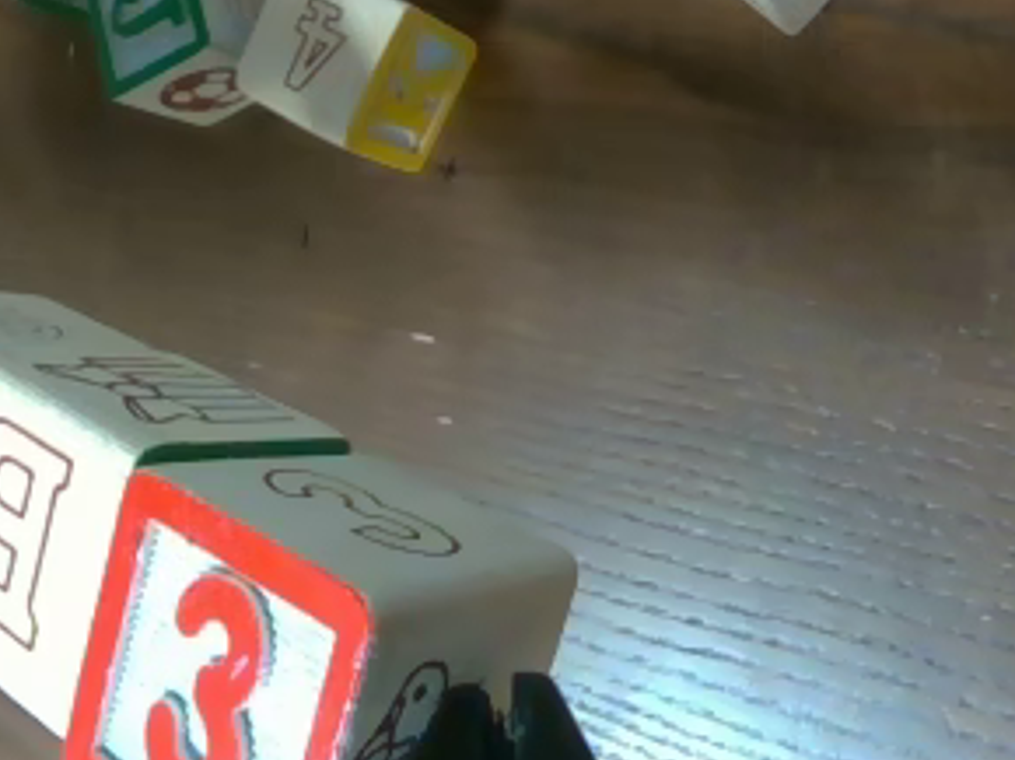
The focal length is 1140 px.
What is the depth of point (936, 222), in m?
0.192
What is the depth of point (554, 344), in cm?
22.4
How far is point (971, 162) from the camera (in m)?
0.189
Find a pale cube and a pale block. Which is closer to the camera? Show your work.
Pale cube: pixel (358, 64), depth ≈ 21.0 cm
Pale block: pixel (320, 590), depth ≈ 8.6 cm
Compare the depths: 8.6 < 21.0
Closer to the camera: pale block
